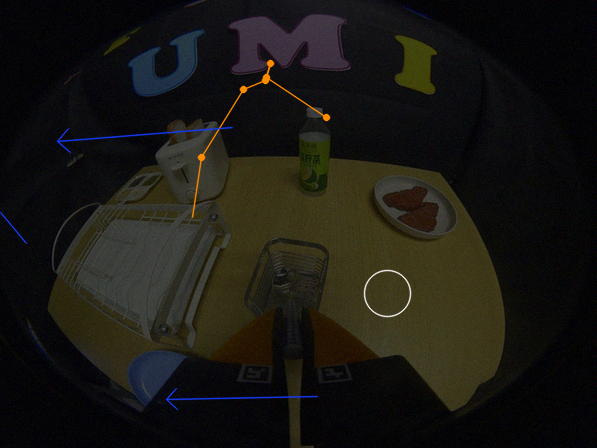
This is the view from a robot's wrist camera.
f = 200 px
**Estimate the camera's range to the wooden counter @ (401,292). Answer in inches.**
10.3

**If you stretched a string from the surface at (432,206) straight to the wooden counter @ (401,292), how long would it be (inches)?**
9.5

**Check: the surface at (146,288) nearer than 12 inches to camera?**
yes

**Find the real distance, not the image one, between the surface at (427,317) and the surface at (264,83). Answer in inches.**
29.1

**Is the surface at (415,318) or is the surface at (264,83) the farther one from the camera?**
surface at (264,83)

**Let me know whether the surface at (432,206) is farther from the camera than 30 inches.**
no

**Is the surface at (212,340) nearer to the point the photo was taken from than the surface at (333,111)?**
yes

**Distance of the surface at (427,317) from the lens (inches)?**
8.9

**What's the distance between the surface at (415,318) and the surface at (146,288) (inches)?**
13.4

